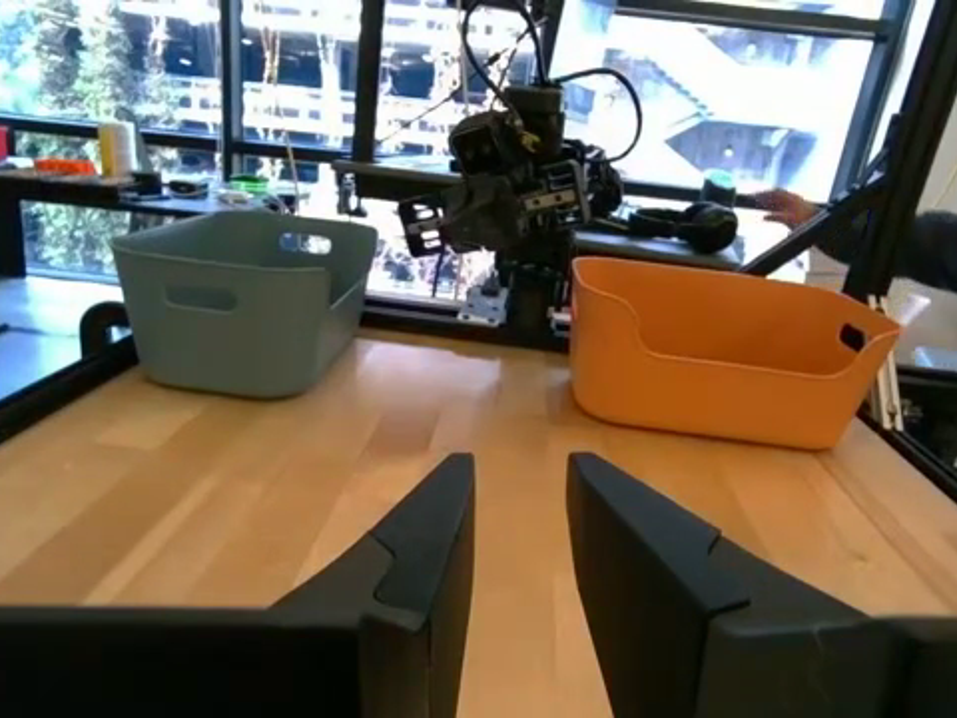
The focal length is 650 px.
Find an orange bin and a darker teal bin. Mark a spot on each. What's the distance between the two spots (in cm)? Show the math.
Orange bin: at (676, 365), depth ≈ 54.3 cm
Darker teal bin: at (242, 280), depth ≈ 49.8 cm
Gap in the image plane ≈ 35.7 cm
Depth gap = 54.3 - 49.8 = 4.5 cm
Total distance = √(gap in the image plane² + depth gap²) = √(35.7² + 4.5²) = 36.0 cm
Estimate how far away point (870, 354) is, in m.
0.539
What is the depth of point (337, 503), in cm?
41.8
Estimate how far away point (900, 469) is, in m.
0.554
